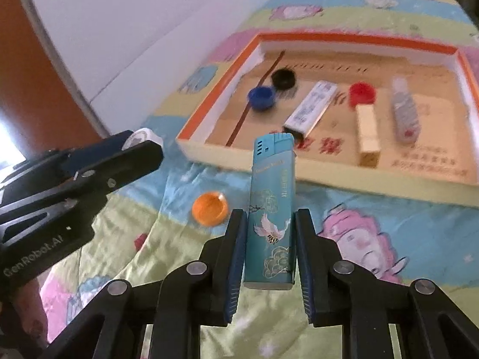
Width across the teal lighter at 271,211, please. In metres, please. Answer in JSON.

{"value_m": 0.022}

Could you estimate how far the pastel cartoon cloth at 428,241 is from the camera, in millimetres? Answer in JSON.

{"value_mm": 168}

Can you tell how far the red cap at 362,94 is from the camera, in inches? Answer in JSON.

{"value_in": 10.6}

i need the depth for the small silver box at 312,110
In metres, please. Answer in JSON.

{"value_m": 0.266}

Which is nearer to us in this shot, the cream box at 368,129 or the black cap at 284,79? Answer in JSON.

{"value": "cream box"}

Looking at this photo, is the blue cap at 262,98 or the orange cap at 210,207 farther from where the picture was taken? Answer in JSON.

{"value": "blue cap"}

